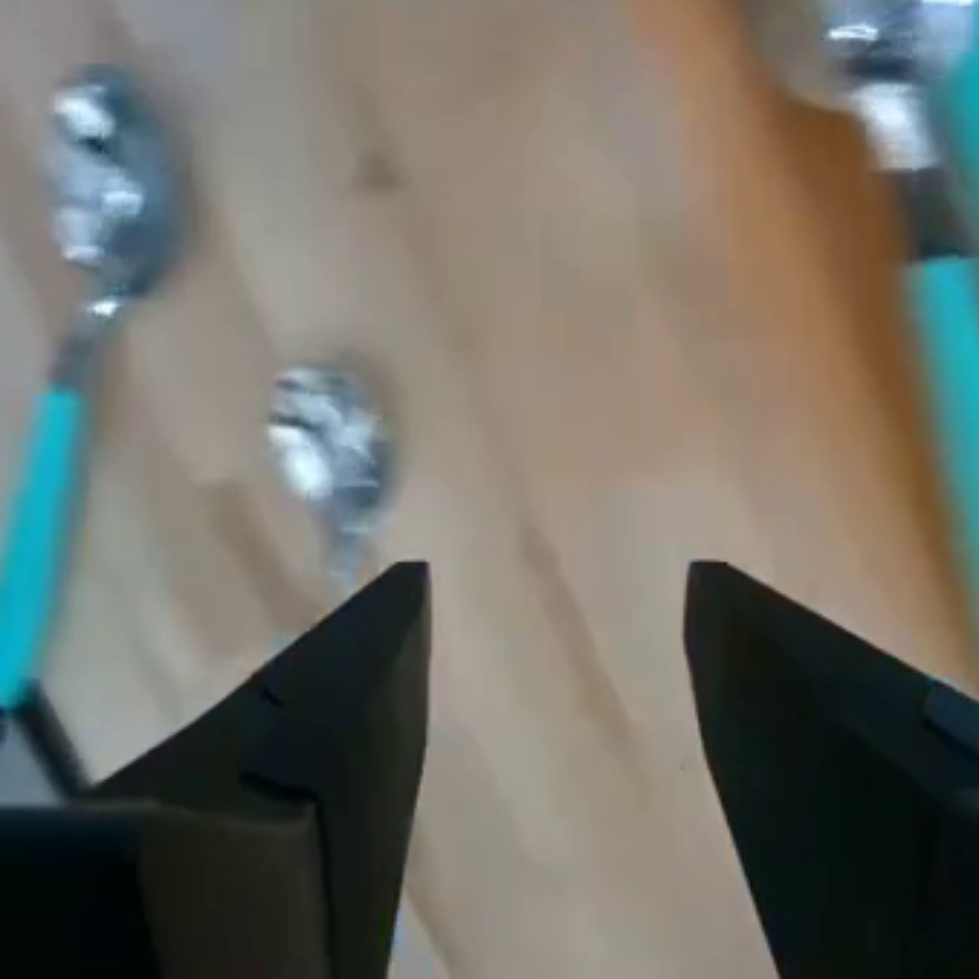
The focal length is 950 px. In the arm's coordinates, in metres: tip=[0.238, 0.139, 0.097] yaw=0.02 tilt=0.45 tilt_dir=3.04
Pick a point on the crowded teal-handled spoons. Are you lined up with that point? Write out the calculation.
Crowded teal-handled spoons: pixel (960, 314)
Where the gripper would land: (753, 422)
Error right in the image ≈ 0.035 m
Error up in the image ≈ 0.025 m
Image right, in the arm's axes = (cos(yaw), sin(yaw)) = (cos(0.02), sin(0.02)) = (1.000, 0.020)
Image up, in the arm's axes = (-sin(yaw), cos(yaw)) = (-0.020, 1.000)
Move = error right × image right + error up × image up = 0.035 × (1.000, 0.020) + 0.025 × (-0.020, 1.000) = (0.035, 0.026) m
Goal = tip + move = (0.238, 0.139) + (0.035, 0.026) = (0.273, 0.165) m
Length of the move = √(0.035² + 0.026²) = 0.044 m
Lined up (within 0.02 m)? 0.044 ≥ 0.02, so no
